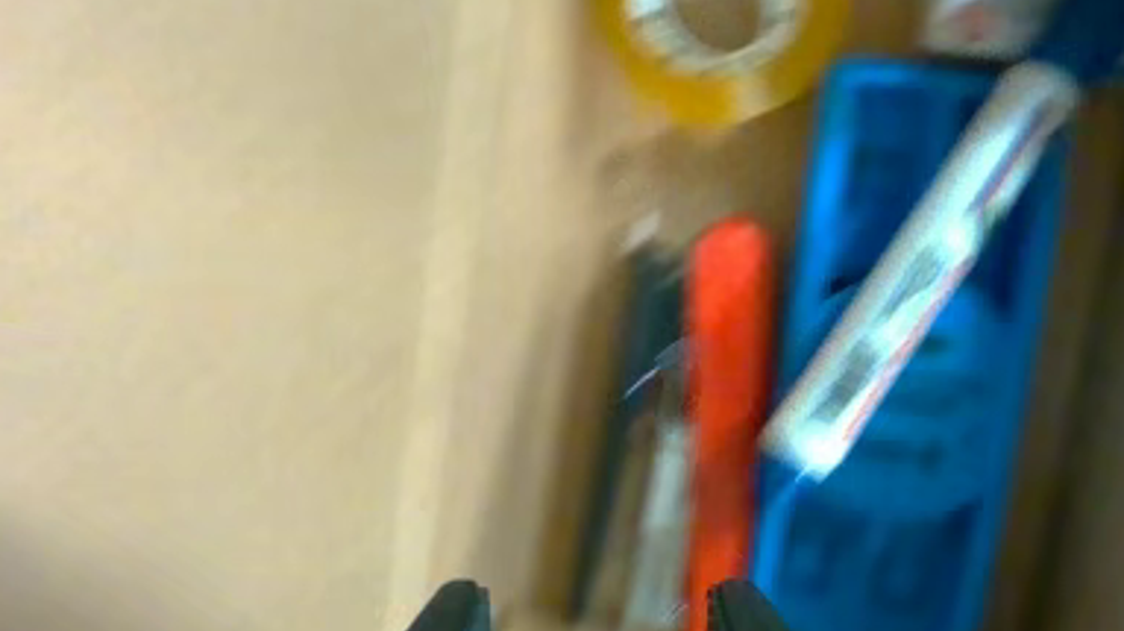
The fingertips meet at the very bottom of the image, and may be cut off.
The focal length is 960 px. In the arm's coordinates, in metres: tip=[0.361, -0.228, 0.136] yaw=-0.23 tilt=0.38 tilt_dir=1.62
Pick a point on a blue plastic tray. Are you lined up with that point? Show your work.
Blue plastic tray: pixel (878, 538)
Where the gripper would land: (663, 391)
Offset right in the image ≈ 0.050 m
Offset up in the image ≈ -0.033 m
Image right, in the arm's axes = (cos(yaw), sin(yaw)) = (cos(-0.23), sin(-0.23)) = (0.974, -0.228)
Image up, in the arm's axes = (-sin(yaw), cos(yaw)) = (0.228, 0.974)
Move = offset right · image right + offset up · image up = 0.050 · (0.974, -0.228) + (-0.033) · (0.228, 0.974) = (0.041, -0.044) m
Goal = tip + move = (0.361, -0.228) + (0.041, -0.044) = (0.402, -0.272) m
Length of the move = √(0.041² + (-0.044)²) = 0.060 m
Lined up (within 0.02 m)? 0.060 ≥ 0.02, so no
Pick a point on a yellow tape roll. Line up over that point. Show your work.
Yellow tape roll: pixel (720, 7)
Where the gripper would land: (663, 391)
Offset right in the image ≈ 0.011 m
Offset up in the image ≈ 0.088 m
Image right, in the arm's axes = (cos(yaw), sin(yaw)) = (cos(-0.23), sin(-0.23)) = (0.974, -0.228)
Image up, in the arm's axes = (-sin(yaw), cos(yaw)) = (0.228, 0.974)
Move = offset right · image right + offset up · image up = 0.011 · (0.974, -0.228) + 0.088 · (0.228, 0.974) = (0.031, 0.083) m
Goal = tip + move = (0.361, -0.228) + (0.031, 0.083) = (0.392, -0.145) m
Length of the move = √(0.031² + 0.083²) = 0.089 m
Already lined up (within 0.02 m)? 0.089 ≥ 0.02, so no
